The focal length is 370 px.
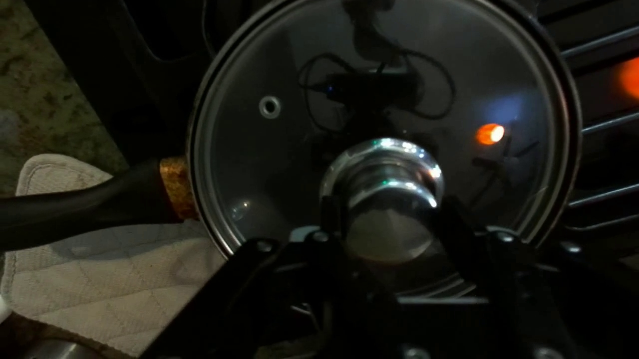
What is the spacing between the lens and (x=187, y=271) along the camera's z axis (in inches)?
13.00

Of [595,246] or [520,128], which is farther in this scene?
[595,246]

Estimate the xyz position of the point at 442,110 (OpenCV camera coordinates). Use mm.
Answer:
(58, -35, 179)

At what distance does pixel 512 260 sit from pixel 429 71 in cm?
9.7

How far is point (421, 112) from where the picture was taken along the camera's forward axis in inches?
7.05

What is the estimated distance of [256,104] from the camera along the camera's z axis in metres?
0.181

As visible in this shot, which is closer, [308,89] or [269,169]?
[308,89]

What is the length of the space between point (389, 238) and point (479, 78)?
0.086m

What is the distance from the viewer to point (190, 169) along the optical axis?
188mm

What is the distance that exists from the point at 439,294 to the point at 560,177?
0.095 m

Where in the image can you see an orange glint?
(491, 134)

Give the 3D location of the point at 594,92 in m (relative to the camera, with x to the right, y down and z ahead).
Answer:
(0.192, -0.063, 0.260)

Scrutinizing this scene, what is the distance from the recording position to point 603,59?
248mm

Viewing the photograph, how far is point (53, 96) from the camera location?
10.95 inches

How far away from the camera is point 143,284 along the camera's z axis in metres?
0.340

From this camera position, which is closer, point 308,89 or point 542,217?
point 308,89

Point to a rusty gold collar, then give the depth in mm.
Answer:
(175, 187), 193 mm

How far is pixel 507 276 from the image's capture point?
97 mm

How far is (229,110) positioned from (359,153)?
68 millimetres
